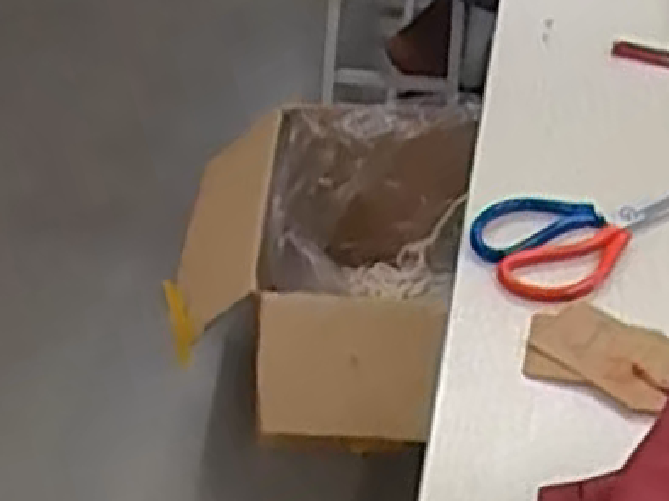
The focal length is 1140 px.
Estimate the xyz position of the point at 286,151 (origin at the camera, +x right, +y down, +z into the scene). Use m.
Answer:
(-0.069, -0.140, 1.615)

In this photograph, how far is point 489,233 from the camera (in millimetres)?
828

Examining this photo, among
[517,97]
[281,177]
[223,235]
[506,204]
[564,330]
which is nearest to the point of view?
[564,330]

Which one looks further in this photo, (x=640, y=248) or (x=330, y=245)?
(x=330, y=245)

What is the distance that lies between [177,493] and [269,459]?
0.161m

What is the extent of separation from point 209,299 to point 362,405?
50.2 cm

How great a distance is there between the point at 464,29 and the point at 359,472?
2.396 ft

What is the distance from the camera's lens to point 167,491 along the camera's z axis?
5.521ft

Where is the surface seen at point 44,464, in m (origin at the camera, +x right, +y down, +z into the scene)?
(-0.433, 0.320, 1.693)

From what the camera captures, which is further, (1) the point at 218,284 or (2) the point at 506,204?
(1) the point at 218,284

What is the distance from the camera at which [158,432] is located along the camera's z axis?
1.687 meters

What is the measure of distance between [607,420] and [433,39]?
4.285 feet

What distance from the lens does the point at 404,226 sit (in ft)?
5.847

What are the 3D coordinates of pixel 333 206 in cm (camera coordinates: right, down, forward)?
(-0.1, -6.8, 175.6)

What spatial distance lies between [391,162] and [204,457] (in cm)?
52.3

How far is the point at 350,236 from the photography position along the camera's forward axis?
1.814 metres

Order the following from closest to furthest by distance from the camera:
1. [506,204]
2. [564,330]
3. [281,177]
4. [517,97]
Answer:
[564,330] → [506,204] → [517,97] → [281,177]

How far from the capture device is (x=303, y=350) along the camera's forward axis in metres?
1.441

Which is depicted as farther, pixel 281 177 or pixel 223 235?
pixel 223 235

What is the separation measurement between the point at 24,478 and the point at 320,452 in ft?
1.476

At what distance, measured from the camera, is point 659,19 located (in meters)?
1.026

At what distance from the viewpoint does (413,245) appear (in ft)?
5.713

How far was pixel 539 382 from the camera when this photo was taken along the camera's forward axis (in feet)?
2.414
